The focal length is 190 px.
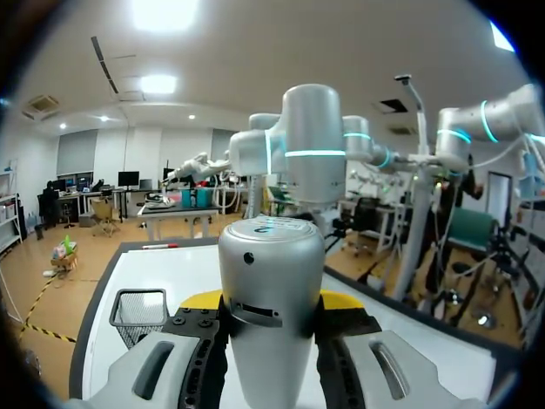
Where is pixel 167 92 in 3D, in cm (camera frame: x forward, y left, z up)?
(260.9, 198.4, 213.5)

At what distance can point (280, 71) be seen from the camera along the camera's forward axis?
2209mm

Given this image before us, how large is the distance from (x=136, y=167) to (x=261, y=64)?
402.6 centimetres

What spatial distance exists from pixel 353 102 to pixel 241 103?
7.367 feet

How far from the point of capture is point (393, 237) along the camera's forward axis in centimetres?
287.2

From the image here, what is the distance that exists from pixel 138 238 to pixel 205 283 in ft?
10.087

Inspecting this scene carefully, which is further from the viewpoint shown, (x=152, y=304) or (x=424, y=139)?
(x=424, y=139)

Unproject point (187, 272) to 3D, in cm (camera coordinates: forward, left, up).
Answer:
(44.4, 23.4, -18.4)

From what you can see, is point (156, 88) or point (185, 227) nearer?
point (156, 88)

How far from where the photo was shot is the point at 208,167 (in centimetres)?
156.4

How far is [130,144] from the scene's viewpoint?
3.658 m

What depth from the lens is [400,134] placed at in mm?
3731

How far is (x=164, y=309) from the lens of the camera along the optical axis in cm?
17.0

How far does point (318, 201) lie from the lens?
27.1cm

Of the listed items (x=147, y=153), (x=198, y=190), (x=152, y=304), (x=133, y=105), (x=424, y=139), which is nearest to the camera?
(x=152, y=304)

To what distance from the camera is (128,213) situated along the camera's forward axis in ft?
12.340

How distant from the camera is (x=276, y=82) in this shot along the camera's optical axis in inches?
100.81

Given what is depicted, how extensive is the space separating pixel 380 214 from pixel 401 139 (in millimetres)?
2847

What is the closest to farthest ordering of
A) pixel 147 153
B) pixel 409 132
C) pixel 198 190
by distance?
pixel 198 190
pixel 409 132
pixel 147 153

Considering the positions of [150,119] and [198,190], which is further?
[150,119]

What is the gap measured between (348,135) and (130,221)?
4738mm

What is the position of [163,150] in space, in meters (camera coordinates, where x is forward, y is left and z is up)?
(4.223, 2.954, 1.490)

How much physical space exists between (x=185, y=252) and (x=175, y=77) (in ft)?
9.861
